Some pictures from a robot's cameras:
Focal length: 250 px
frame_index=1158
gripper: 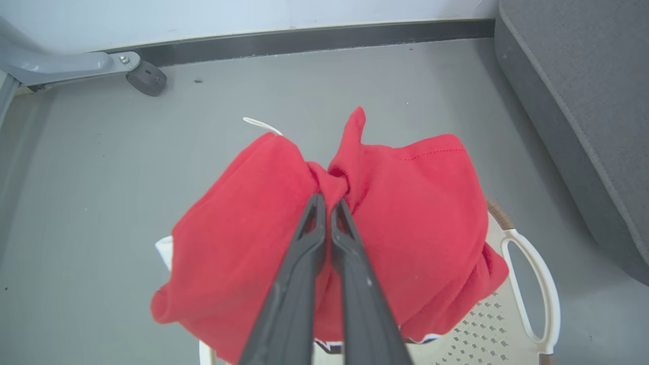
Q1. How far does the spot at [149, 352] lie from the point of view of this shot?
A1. 32.1 centimeters

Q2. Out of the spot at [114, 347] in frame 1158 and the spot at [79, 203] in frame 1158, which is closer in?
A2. the spot at [114, 347] in frame 1158

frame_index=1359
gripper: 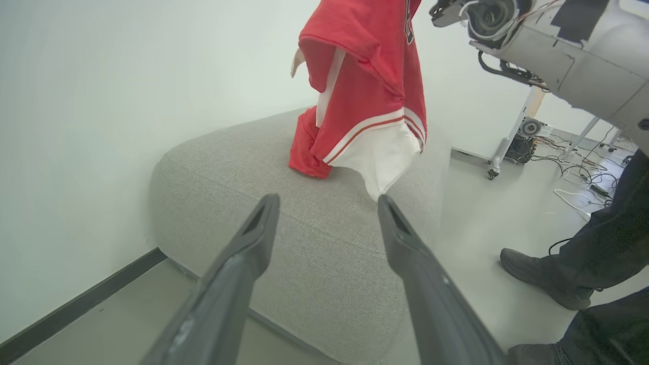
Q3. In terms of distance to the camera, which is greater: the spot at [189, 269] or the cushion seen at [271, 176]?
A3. the spot at [189, 269]

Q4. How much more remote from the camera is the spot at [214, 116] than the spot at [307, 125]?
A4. 22.7 centimeters

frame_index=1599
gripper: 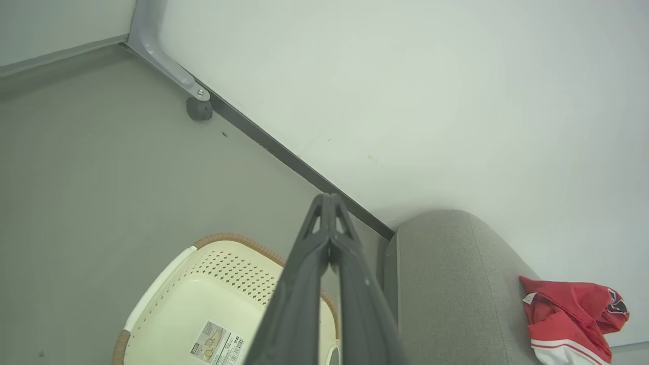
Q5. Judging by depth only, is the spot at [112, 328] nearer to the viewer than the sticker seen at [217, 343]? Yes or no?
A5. yes

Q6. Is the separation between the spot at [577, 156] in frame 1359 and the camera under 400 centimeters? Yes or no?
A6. yes

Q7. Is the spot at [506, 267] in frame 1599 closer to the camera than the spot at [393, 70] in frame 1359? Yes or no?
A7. no

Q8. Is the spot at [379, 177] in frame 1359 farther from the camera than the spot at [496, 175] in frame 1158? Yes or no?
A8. no

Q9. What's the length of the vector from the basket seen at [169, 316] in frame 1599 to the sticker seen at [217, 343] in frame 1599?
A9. 9.8 centimeters

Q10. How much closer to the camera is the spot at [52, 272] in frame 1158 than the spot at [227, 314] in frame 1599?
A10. 12.3 centimeters

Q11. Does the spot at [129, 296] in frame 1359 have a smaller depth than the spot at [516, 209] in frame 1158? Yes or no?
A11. no

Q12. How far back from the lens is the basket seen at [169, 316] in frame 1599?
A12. 40.8 centimeters

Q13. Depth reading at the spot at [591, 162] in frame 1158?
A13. 33.8 centimeters

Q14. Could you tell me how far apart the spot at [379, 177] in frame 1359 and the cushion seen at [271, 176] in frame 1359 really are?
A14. 18.7 centimeters

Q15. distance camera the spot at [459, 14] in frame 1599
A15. 45.0 centimeters

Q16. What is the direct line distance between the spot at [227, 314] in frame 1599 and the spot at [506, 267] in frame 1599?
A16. 63.8 centimeters

